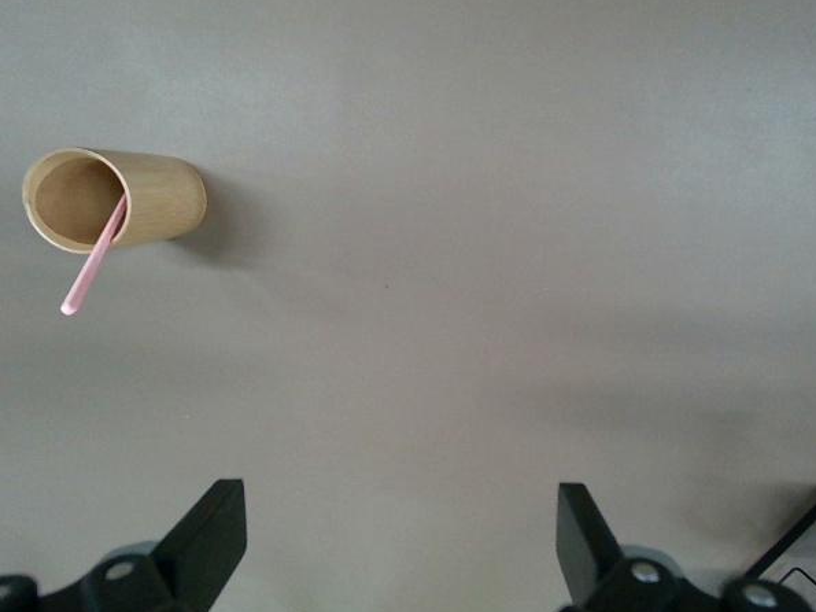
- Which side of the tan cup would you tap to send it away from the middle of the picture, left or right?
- Right
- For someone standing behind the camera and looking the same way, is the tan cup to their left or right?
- Left
